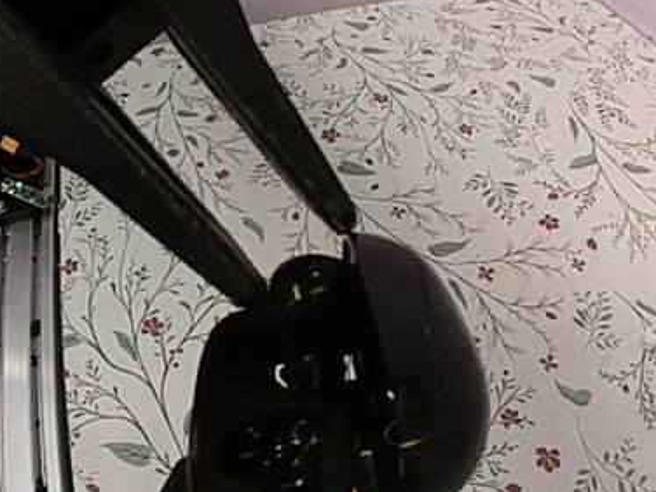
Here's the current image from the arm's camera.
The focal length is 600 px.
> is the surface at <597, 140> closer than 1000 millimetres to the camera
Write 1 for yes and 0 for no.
1
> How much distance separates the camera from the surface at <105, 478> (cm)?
Approximately 32.3 centimetres.
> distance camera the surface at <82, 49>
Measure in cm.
Roughly 12.4 centimetres from the viewpoint.
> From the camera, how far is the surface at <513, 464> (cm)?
About 33.1 centimetres from the camera.
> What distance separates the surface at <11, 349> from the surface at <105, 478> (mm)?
Roughly 125 millimetres in a straight line.
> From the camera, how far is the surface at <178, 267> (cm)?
It's about 43.0 centimetres away.
